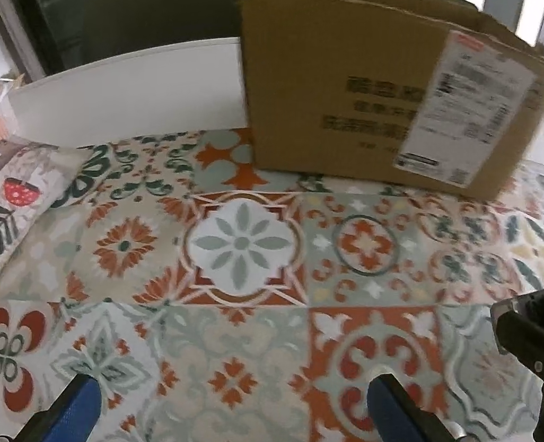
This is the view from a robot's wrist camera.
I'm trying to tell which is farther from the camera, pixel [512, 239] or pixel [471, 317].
pixel [512, 239]
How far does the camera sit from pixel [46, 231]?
25.1 cm
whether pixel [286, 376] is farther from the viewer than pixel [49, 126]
no
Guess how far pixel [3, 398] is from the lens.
15.5 cm
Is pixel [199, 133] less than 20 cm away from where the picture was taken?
no
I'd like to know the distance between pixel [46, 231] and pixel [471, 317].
36.4 cm
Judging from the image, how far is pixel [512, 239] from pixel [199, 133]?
32.2 cm
